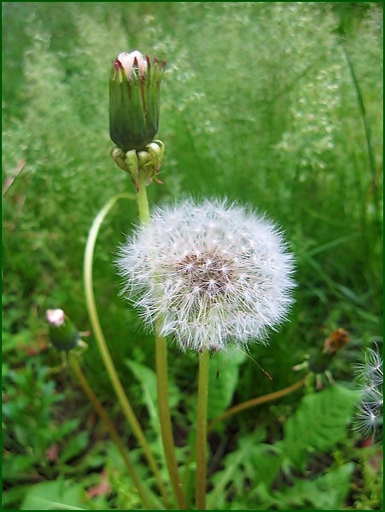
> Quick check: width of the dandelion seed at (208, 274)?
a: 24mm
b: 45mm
b
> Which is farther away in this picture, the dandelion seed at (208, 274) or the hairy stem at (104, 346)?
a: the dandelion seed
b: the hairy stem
b
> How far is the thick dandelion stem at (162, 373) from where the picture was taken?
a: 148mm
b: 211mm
b
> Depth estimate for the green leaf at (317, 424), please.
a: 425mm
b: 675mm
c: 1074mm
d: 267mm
d
